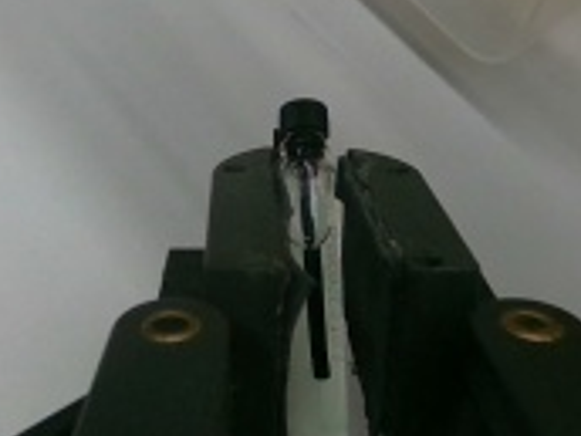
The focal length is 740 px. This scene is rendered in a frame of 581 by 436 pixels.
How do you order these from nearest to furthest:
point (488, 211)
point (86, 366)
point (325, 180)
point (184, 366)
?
point (184, 366) → point (325, 180) → point (86, 366) → point (488, 211)

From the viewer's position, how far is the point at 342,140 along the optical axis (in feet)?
0.55

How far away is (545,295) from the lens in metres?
0.16

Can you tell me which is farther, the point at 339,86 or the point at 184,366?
the point at 339,86

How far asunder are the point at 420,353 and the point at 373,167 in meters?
0.03

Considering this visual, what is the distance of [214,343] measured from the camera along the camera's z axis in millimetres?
68

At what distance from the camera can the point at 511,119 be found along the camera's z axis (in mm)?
173

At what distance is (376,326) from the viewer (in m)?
0.08

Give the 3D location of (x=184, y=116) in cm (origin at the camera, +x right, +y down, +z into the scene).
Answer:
(-2.5, -2.4, 16.8)

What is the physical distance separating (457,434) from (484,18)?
8.8 centimetres

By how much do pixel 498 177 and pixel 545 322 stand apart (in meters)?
0.10

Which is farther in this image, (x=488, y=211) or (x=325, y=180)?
(x=488, y=211)

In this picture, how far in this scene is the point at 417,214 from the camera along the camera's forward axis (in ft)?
0.28

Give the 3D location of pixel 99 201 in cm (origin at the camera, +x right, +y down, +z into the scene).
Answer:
(-4.2, -0.4, 15.8)

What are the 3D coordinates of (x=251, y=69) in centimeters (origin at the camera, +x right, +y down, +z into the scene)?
(-0.9, -3.6, 17.5)

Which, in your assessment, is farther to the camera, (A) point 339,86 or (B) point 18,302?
(A) point 339,86

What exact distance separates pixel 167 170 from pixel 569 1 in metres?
0.09

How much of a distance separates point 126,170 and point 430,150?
0.07m

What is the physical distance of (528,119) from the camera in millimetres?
174

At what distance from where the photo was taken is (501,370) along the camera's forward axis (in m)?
0.07

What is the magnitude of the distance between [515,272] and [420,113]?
42 mm

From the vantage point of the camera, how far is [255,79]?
0.570ft

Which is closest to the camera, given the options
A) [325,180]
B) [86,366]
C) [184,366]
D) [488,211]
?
[184,366]
